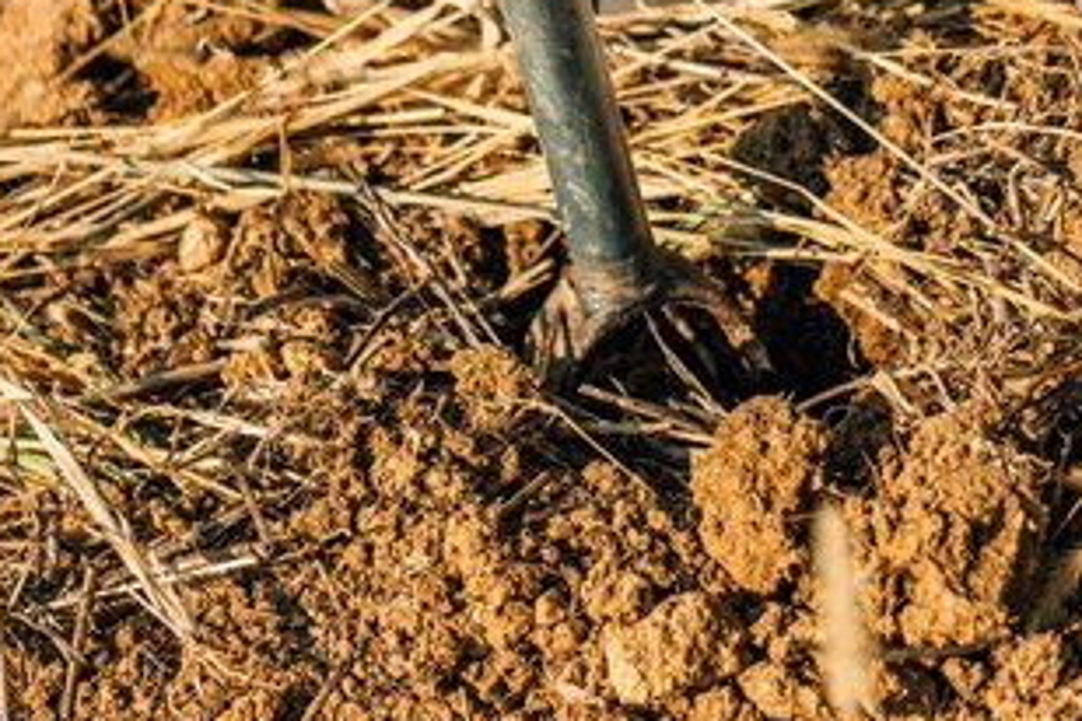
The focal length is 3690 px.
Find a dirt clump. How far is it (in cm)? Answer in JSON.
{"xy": [950, 537], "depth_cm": 107.3}
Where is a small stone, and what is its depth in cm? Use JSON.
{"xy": [670, 649], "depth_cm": 107.6}
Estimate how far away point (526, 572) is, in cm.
110.5
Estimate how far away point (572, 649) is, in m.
1.099
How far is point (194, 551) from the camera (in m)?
1.156
